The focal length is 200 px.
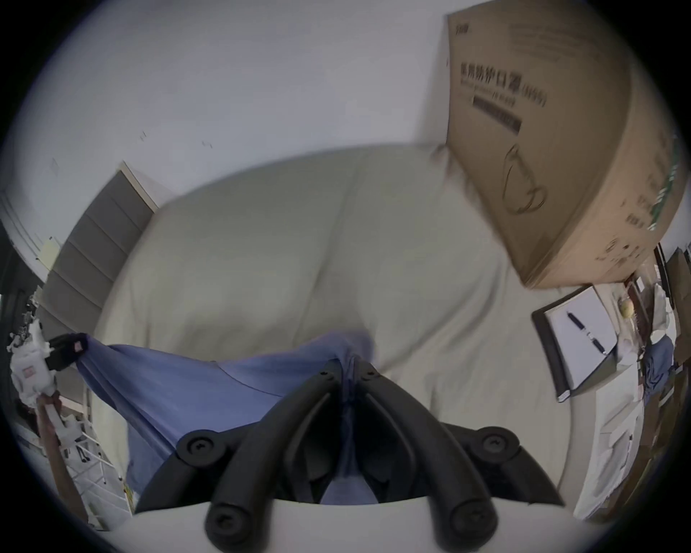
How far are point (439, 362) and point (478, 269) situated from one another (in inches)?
7.03

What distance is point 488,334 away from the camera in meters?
0.252

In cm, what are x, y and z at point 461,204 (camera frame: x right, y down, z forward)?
(26.6, -16.5, 40.1)

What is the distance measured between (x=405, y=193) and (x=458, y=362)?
375mm

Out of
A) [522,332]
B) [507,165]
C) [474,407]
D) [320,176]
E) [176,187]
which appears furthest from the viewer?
[176,187]

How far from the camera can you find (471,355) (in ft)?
0.794

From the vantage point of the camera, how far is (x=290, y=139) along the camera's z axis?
2.052 ft

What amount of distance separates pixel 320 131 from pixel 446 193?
0.486 m

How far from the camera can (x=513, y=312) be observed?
0.259m

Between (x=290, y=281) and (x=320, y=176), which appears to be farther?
(x=320, y=176)

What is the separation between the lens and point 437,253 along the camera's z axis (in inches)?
13.44

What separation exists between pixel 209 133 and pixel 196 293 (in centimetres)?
66.2

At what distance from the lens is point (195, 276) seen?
16.42 inches

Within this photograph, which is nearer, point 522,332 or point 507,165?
point 522,332

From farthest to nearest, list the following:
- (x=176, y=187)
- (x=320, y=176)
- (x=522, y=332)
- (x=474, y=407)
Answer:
(x=176, y=187)
(x=320, y=176)
(x=522, y=332)
(x=474, y=407)

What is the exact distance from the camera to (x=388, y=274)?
0.335m

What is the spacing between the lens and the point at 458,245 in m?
0.344

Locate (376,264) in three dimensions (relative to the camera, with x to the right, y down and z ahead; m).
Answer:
(0.054, -0.022, 0.349)

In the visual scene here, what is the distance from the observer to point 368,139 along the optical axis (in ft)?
2.039

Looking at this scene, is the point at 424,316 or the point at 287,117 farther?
the point at 287,117

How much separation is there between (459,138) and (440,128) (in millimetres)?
127

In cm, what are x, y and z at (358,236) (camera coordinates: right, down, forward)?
(2.5, -7.8, 38.9)

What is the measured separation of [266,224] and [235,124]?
19.61 inches
